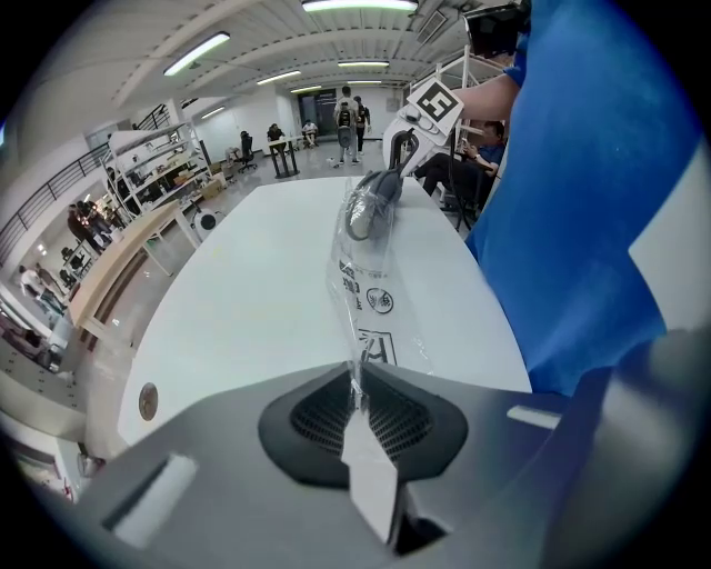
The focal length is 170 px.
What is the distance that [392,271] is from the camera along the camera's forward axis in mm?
254

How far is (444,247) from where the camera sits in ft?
0.955

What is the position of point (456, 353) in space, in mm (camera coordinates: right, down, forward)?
(123, 86, 170)

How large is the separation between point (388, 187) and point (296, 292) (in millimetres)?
262

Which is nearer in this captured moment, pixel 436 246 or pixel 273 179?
pixel 436 246

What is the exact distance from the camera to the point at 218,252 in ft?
0.992

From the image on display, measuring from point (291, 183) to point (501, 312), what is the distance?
676 mm

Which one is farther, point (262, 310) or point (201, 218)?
point (201, 218)

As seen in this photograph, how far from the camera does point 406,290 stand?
23.1 centimetres

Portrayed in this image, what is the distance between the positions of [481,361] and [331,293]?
0.698 feet

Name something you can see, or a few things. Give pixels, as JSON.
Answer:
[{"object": "plastic bag", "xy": [367, 293]}, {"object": "footwear", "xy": [371, 199]}]

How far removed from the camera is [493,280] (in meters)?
0.221

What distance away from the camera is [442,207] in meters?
1.955

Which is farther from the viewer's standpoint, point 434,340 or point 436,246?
point 436,246

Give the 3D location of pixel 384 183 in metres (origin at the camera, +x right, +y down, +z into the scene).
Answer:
(0.064, -0.190, 0.296)

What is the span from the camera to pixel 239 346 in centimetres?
18.2

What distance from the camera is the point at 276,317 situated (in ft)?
0.686

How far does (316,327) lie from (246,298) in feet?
0.406
